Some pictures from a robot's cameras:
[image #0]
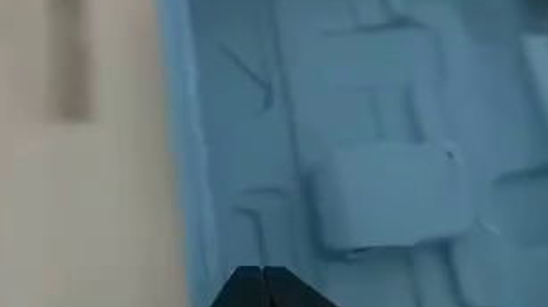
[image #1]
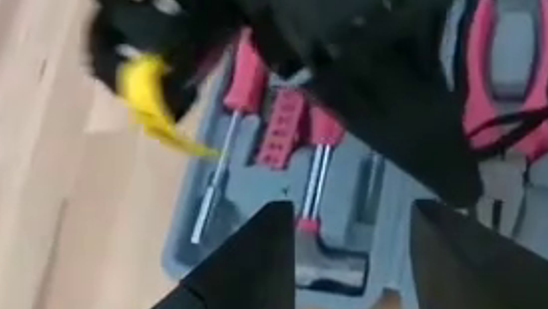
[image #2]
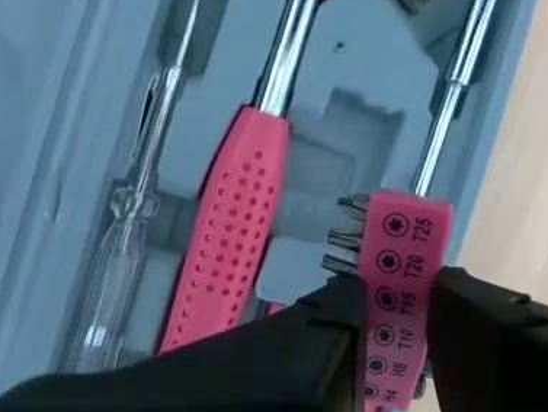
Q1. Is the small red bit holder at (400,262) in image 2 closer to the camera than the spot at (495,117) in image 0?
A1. Yes.

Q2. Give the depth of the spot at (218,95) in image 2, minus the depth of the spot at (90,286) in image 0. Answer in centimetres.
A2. 2.2 centimetres.

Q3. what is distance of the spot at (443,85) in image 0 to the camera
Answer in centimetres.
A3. 15.1 centimetres.

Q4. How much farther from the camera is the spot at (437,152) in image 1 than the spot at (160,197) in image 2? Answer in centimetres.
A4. 8.0 centimetres.

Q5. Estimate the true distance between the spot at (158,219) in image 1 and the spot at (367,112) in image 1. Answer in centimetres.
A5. 20.7 centimetres.

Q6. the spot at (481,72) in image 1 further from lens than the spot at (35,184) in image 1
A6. No.

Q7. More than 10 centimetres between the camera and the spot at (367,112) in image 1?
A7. Yes.

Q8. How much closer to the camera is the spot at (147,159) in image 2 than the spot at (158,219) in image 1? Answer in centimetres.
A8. 24.4 centimetres.

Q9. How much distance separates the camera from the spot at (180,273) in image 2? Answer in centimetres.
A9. 15.3 centimetres.

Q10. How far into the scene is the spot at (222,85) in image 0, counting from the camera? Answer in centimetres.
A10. 14.3 centimetres.

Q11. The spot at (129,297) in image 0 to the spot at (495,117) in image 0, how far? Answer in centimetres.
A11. 9.9 centimetres.

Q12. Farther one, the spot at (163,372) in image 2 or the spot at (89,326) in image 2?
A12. The spot at (89,326) in image 2.

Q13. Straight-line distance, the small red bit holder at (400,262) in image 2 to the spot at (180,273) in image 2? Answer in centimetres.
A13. 8.2 centimetres.

